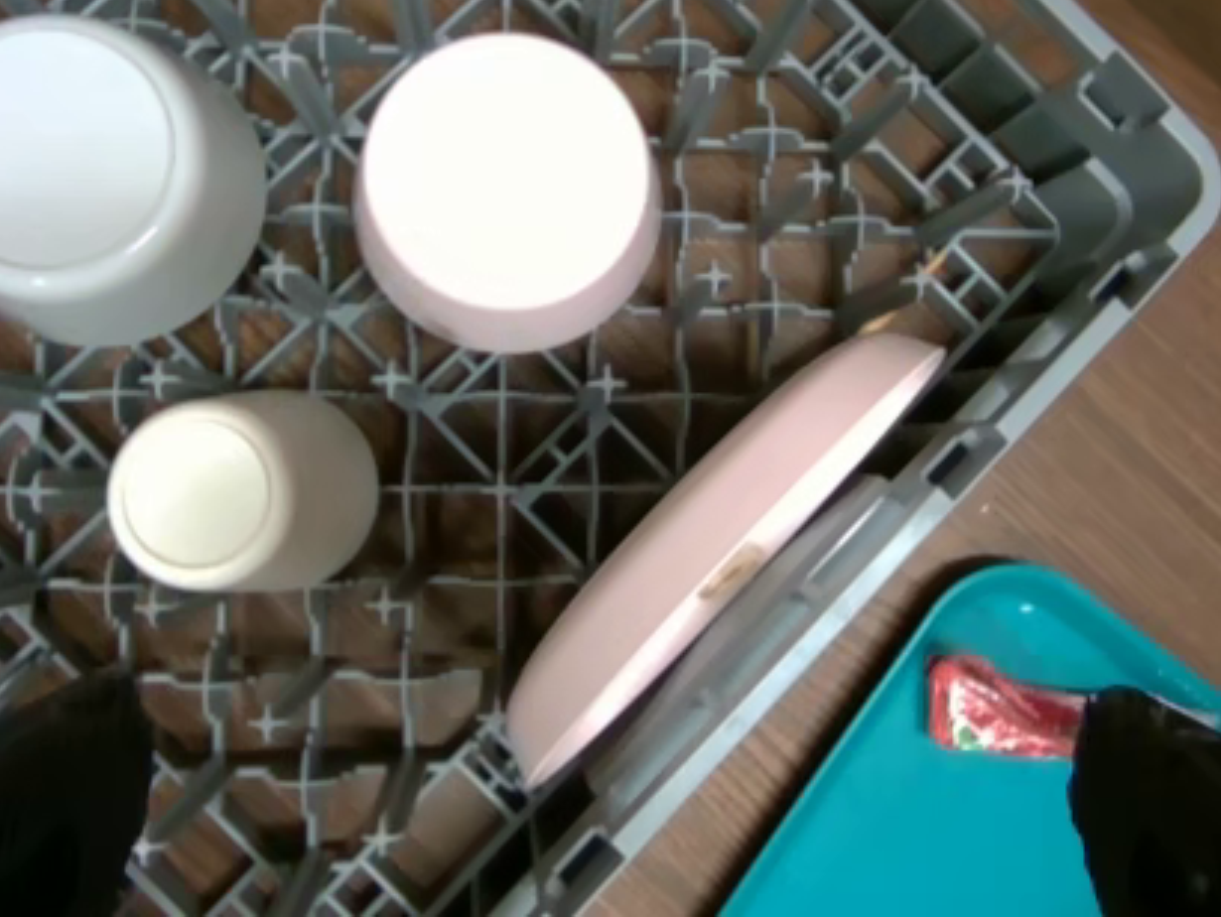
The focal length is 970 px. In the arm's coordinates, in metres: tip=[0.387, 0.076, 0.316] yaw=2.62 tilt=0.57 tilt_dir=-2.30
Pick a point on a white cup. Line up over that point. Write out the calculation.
White cup: pixel (81, 153)
Where the gripper would land: (516, 538)
Error right in the picture ~ -0.147 m
Error up in the picture ~ 0.128 m
Picture right, in the arm's axes = (cos(yaw), sin(yaw)) = (cos(2.62), sin(2.62)) = (-0.867, 0.498)
Picture up, in the arm's axes = (-sin(yaw), cos(yaw)) = (-0.498, -0.867)
Move = error right * picture right + error up * picture up = -0.147 * (-0.867, 0.498) + 0.128 * (-0.498, -0.867) = (0.064, -0.184) m
Goal = tip + move = (0.387, 0.076) + (0.064, -0.184) = (0.451, -0.108) m
Distance to move = sqrt(0.064**2 + (-0.184)**2) = 0.195 m
Lined up before moving (within 0.02 m)? 0.195 >= 0.02, so no
